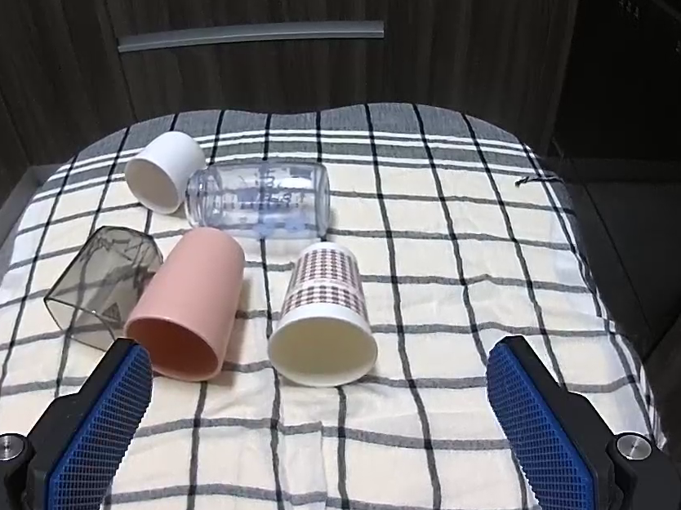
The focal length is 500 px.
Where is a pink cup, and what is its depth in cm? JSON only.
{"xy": [181, 317], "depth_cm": 31.9}
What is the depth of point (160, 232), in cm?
48.5
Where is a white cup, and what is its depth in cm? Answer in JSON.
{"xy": [158, 174], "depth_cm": 46.9}
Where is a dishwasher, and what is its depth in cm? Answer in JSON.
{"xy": [680, 77], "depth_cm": 56.0}
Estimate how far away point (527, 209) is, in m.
0.481
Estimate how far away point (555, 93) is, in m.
1.052
